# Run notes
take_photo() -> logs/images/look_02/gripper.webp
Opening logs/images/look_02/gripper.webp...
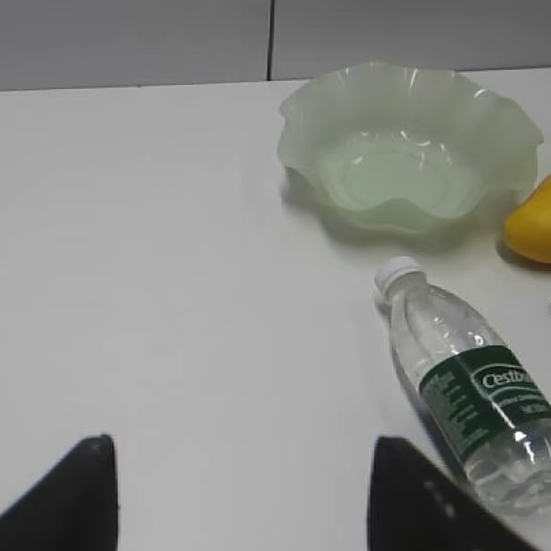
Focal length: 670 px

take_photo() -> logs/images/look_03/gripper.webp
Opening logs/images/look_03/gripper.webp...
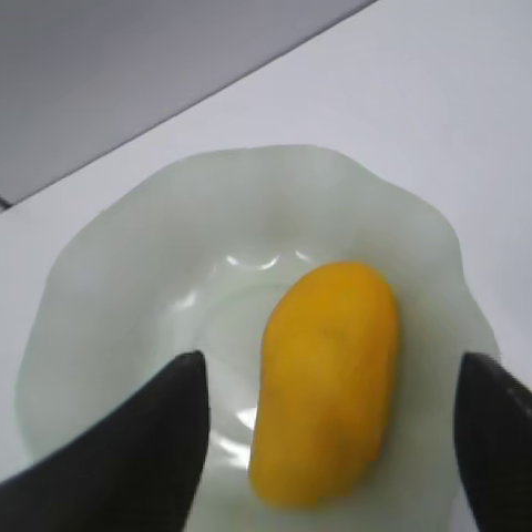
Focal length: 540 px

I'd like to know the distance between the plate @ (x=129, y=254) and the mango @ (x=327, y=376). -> 12.3 centimeters
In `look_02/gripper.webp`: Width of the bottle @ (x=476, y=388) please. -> 6.7 centimeters
